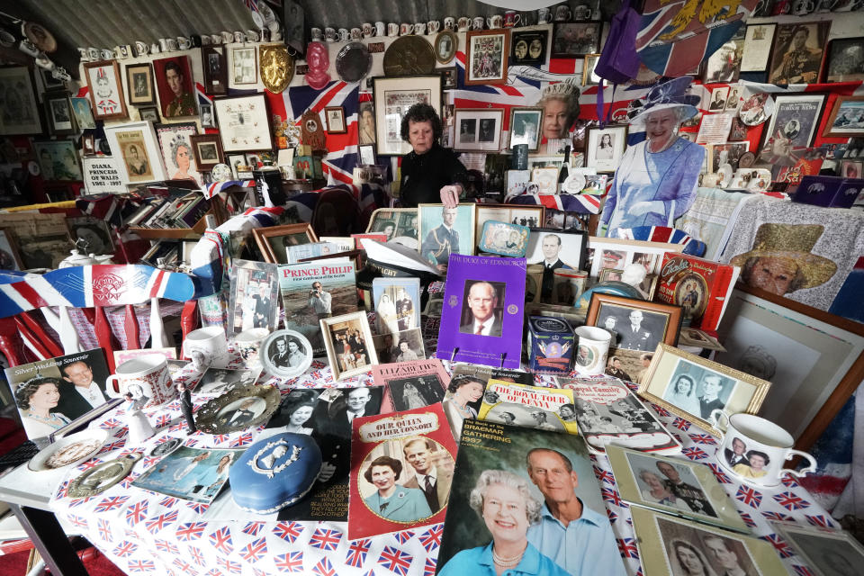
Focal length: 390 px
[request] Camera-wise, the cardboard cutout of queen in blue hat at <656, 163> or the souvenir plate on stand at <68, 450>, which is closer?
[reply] The souvenir plate on stand
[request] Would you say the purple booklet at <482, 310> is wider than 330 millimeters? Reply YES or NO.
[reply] NO
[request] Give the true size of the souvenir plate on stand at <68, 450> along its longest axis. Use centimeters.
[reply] 17.5 centimeters
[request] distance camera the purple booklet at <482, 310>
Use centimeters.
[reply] 104.2 centimeters
